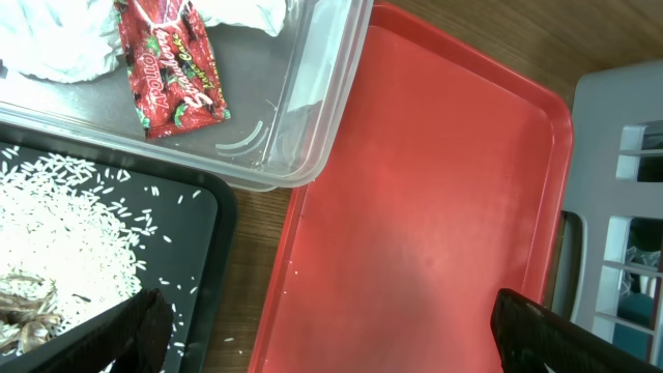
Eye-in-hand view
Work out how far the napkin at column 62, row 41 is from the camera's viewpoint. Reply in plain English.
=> The camera is 18.9cm from the napkin.
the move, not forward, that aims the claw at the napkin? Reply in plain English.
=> Translate 15.3cm left and 6.3cm up.
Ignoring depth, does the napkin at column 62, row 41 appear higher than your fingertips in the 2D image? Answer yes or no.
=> Yes.
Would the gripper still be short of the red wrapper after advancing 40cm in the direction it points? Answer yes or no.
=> no
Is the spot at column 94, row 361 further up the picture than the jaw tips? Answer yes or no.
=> No.
